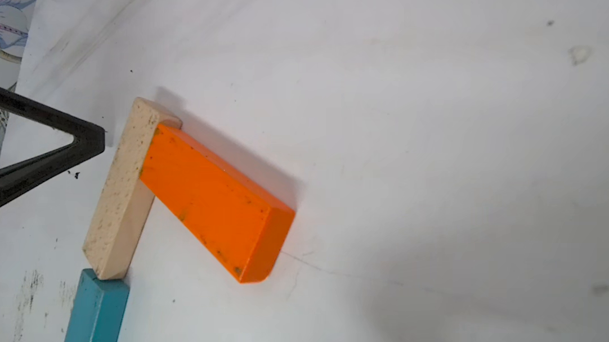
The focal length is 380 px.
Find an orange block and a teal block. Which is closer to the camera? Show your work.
Orange block: pixel (231, 214), depth ~ 14.0 cm
Teal block: pixel (100, 302), depth ~ 19.0 cm
Depths: 14.0 < 19.0
Answer: orange block
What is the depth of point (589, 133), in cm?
8.8
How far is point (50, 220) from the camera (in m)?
0.286
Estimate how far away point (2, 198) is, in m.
0.182
